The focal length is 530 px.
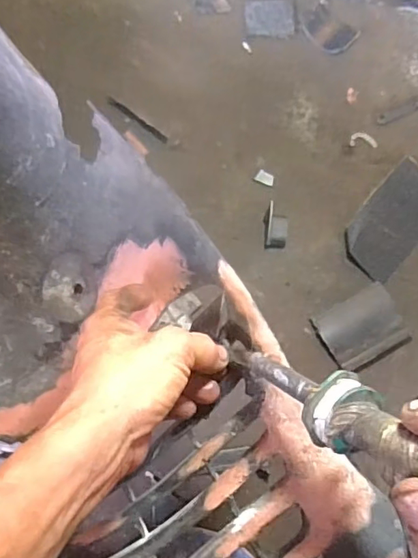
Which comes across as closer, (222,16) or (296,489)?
(296,489)

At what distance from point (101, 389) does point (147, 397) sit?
24 mm

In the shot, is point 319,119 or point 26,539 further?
point 319,119

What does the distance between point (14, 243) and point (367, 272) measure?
0.344 m

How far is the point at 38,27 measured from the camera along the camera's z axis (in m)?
0.576

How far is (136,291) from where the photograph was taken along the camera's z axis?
0.378 meters

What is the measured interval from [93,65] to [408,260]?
377 millimetres

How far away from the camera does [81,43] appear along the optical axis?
57.7cm

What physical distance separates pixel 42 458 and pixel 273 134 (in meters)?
0.438

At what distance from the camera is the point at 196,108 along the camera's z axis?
1.894 feet

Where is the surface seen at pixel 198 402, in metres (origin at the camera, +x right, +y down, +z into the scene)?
(-0.007, 0.080, 0.332)

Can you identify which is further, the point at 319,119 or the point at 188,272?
the point at 319,119

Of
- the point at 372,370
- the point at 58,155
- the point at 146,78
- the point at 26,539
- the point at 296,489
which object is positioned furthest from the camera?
the point at 146,78

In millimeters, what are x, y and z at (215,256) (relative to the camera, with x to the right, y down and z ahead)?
(4, -13, 357)

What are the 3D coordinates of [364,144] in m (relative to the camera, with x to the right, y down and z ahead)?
(0.160, -0.134, 0.577)

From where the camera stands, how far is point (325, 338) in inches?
20.47

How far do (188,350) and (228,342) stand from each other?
0.232 ft

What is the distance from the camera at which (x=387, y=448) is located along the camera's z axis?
203 mm

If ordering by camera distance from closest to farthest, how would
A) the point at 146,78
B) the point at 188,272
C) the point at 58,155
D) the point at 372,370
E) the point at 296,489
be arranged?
the point at 296,489 < the point at 188,272 < the point at 58,155 < the point at 372,370 < the point at 146,78

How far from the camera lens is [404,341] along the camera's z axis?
51.8 cm

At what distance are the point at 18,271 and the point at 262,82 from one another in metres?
0.319

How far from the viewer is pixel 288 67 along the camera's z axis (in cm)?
59.2

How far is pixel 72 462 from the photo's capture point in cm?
23.8
